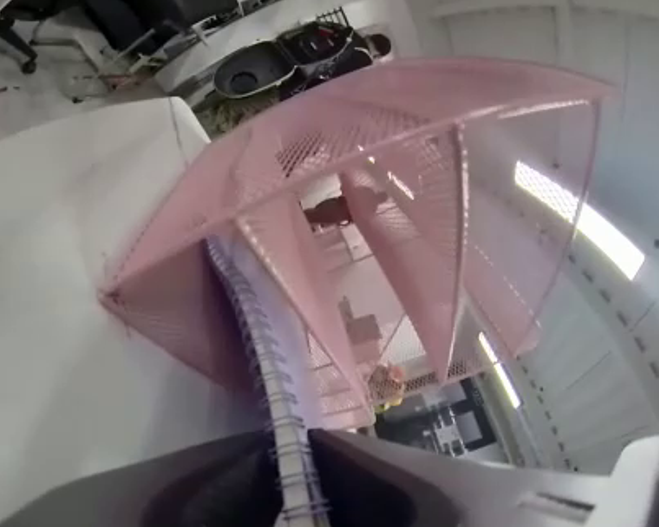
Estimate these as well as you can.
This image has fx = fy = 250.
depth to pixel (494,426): 3530 mm
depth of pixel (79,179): 100 mm
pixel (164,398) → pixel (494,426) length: 5392 mm
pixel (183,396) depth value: 118 mm
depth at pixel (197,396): 128 mm
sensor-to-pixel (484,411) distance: 3819 mm
